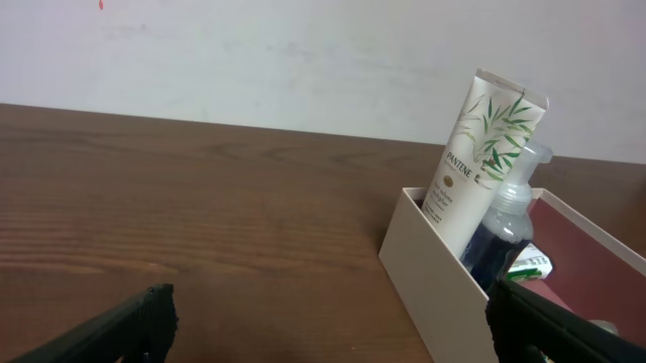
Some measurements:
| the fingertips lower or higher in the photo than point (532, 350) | Higher |
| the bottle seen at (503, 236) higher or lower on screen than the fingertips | Higher |
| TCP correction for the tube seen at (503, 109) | 12.5 centimeters right; 1.8 centimeters up |
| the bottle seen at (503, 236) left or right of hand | Right |
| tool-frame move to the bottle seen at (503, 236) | 15.1 centimeters right; 9.0 centimeters down; 15.7 centimeters forward |
